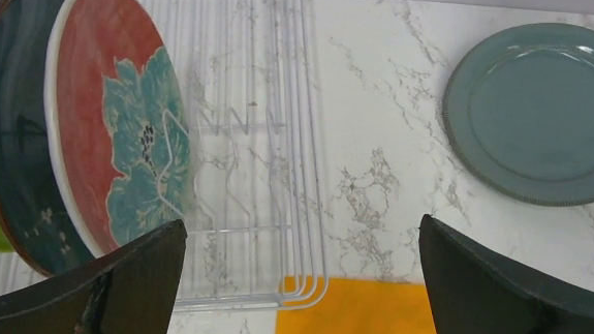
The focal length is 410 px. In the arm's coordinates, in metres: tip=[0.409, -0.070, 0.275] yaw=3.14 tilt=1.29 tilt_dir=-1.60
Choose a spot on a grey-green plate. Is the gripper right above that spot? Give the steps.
Grey-green plate: at (532, 95)
Where the gripper would land: (283, 306)
Gap right in the image ~ 0.292 m
Gap up in the image ~ 0.238 m
Image right, in the arm's axes = (cos(yaw), sin(yaw)) = (cos(3.14), sin(3.14)) = (-1.000, 0.002)
Image up, in the arm's axes = (-sin(yaw), cos(yaw)) = (-0.002, -1.000)
Move = gap right * image right + gap up * image up = 0.292 * (-1.000, 0.002) + 0.238 * (-0.002, -1.000) = (-0.292, -0.237) m
New position = tip + move = (0.409, -0.070) + (-0.292, -0.237) = (0.117, -0.307) m
Length of the move = sqrt((-0.292)**2 + (-0.237)**2) = 0.376 m
Lined up (within 0.02 m)? 0.376 >= 0.02, so no
